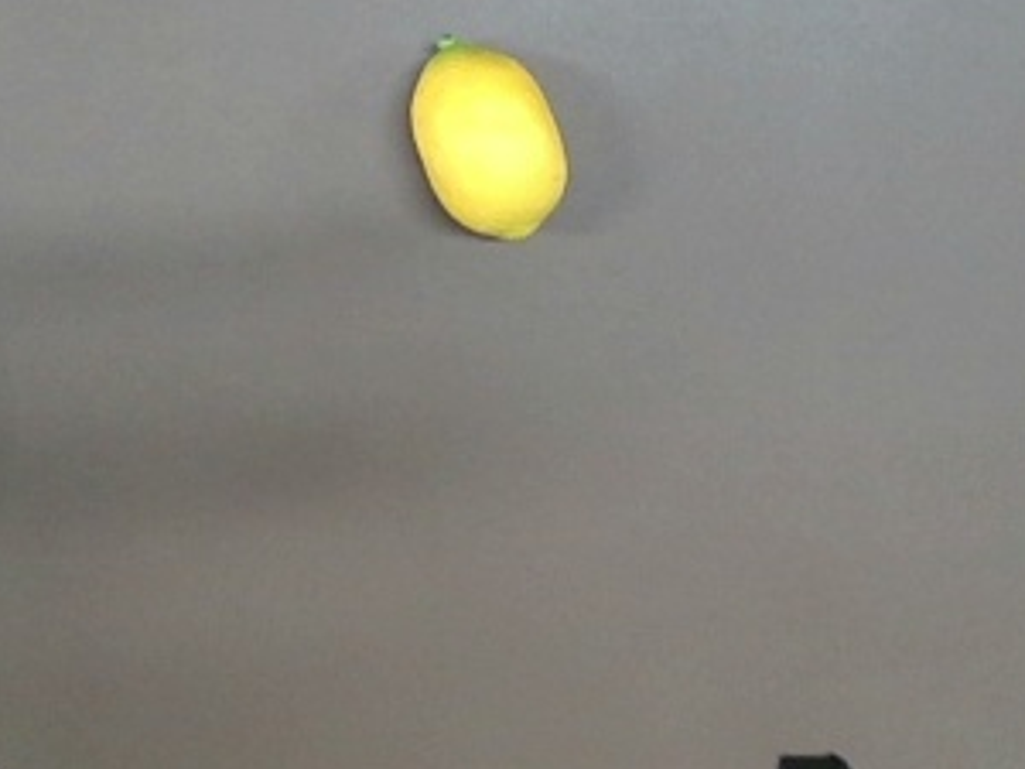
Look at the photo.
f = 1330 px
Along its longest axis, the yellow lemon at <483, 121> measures 9.0 cm.
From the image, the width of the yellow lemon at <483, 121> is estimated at 5.9 cm.
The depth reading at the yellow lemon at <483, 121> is 55.4 cm.
